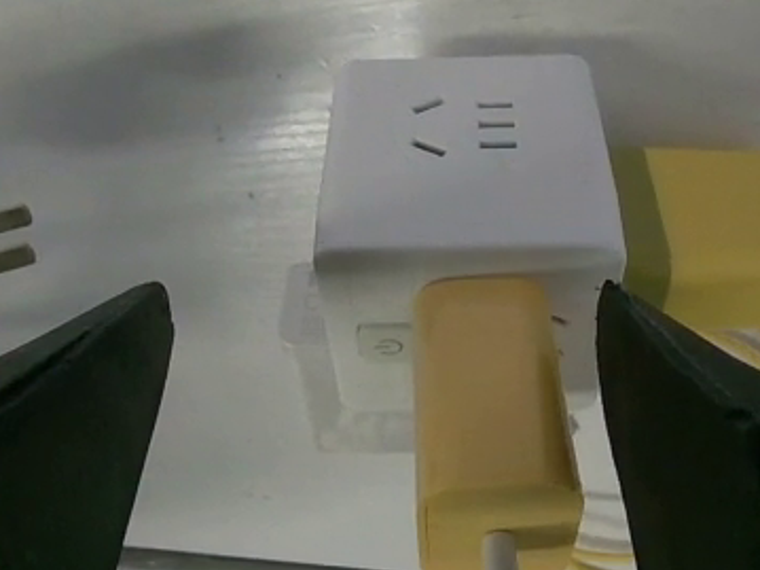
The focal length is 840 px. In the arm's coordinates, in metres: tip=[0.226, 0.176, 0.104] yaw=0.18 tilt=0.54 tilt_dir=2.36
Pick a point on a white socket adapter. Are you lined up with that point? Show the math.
White socket adapter: at (468, 168)
Where the gripper would land: (400, 279)
Gap right in the image ≈ 0.007 m
Gap up in the image ≈ 0.016 m
Image right, in the arm's axes = (cos(yaw), sin(yaw)) = (cos(0.18), sin(0.18)) = (0.984, 0.179)
Image up, in the arm's axes = (-sin(yaw), cos(yaw)) = (-0.179, 0.984)
Move = gap right * image right + gap up * image up = 0.007 * (0.984, 0.179) + 0.016 * (-0.179, 0.984) = (0.004, 0.017) m
Goal = tip + move = (0.226, 0.176) + (0.004, 0.017) = (0.230, 0.193) m
Distance to move = sqrt(0.004^2 + 0.017^2) = 0.017 m
Lined up (within 0.02 m)? 0.017 < 0.02, so yes
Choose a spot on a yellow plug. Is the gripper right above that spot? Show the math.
Yellow plug: at (492, 431)
Where the gripper would land: (400, 279)
Gap right in the image ≈ 0.024 m
Gap up in the image ≈ -0.014 m
Image right, in the arm's axes = (cos(yaw), sin(yaw)) = (cos(0.18), sin(0.18)) = (0.984, 0.179)
Image up, in the arm's axes = (-sin(yaw), cos(yaw)) = (-0.179, 0.984)
Move = gap right * image right + gap up * image up = 0.024 * (0.984, 0.179) + (-0.014) * (-0.179, 0.984) = (0.026, -0.009) m
Goal = tip + move = (0.226, 0.176) + (0.026, -0.009) = (0.252, 0.167) m
Distance to move = sqrt(0.026^2 + (-0.009)^2) = 0.028 m
Lined up (within 0.02 m)? 0.028 >= 0.02, so no
